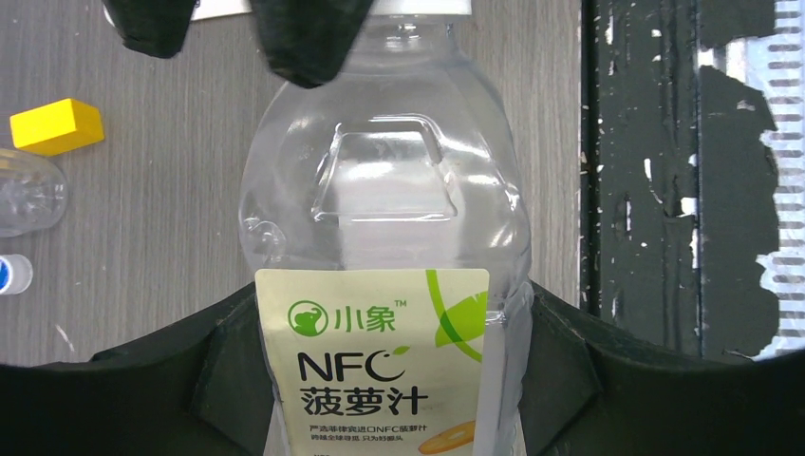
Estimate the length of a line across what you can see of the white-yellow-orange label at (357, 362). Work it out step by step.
Real size ~ 5.0 cm
Edges: (270, 362), (480, 362)
Apparent size = 480 - 270 = 210 px
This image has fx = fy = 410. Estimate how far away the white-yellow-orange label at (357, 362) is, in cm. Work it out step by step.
Distance from the camera = focal length * real size / apparent size = 410 * 5.0 / 210 = 9.8 cm
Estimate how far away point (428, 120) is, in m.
0.09
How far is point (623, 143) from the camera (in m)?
0.26
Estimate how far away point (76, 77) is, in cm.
31.8
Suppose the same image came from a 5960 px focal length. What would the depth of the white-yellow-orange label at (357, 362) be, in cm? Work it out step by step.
Distance from the camera = focal length * real size / apparent size = 5960 * 5.0 / 210 = 141.9 cm
